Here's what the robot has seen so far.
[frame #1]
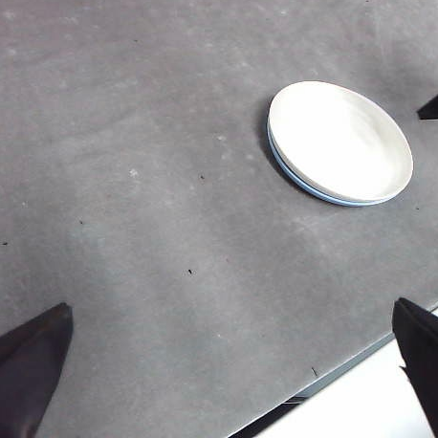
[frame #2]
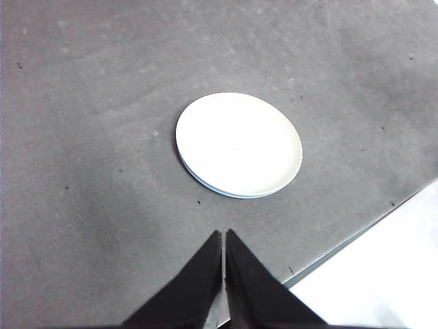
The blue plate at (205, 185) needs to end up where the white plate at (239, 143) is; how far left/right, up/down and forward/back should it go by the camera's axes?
5.2 centimeters right, 6.4 centimeters up, 4.4 centimeters forward
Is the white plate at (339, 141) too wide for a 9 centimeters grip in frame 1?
yes
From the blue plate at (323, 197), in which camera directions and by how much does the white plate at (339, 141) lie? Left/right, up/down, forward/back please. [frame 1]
3.5 centimeters right, 7.8 centimeters up, 6.5 centimeters forward
